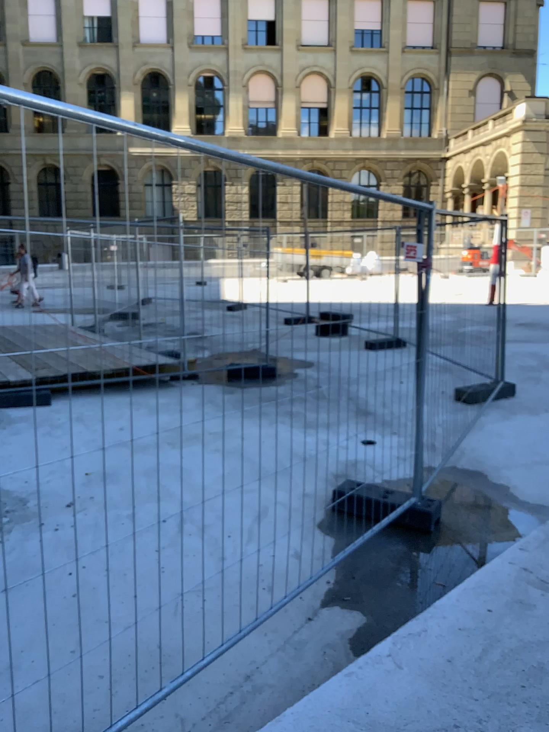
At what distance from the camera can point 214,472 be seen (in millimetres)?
4812

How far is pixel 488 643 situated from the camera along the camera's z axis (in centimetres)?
245

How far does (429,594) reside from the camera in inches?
122

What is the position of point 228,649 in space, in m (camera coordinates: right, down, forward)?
(-0.20, 1.20, 2.60)

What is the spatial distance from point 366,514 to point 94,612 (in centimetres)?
178

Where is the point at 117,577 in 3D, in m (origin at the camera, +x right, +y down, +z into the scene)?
(-0.83, 1.11, 3.21)

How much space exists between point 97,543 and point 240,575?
3.06ft

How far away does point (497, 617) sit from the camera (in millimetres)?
2641

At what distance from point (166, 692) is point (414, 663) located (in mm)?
952

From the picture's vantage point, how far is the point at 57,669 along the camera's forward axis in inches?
98.9

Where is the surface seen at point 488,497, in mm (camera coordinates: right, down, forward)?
(1485, 931, 4289)

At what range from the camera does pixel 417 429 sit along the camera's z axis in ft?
11.9

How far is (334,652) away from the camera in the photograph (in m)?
2.65

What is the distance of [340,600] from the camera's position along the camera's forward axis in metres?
3.05

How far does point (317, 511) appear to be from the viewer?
4051mm

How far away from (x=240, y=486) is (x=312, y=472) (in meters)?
0.62
